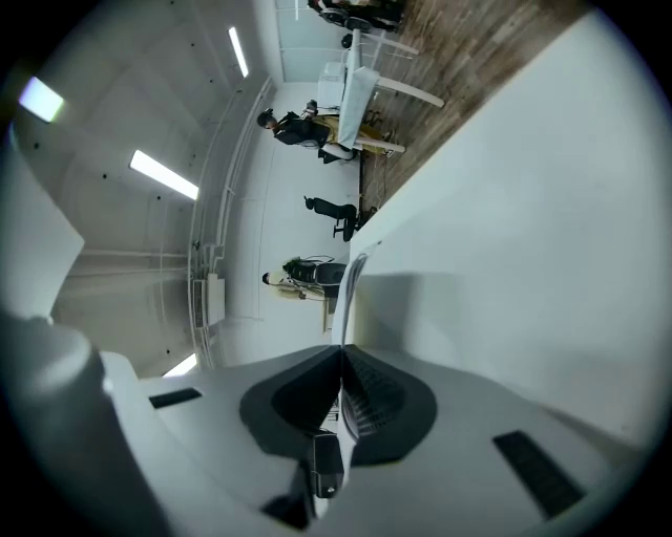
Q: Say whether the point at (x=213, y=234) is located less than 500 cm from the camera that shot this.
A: Yes.
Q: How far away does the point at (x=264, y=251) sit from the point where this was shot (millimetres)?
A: 3124 mm.
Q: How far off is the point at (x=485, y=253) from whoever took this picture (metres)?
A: 0.068 m.
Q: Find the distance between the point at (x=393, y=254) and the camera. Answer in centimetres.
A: 18.5 cm.
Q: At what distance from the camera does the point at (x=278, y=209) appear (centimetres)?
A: 314.2 cm.
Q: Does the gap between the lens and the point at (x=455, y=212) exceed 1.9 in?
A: Yes.
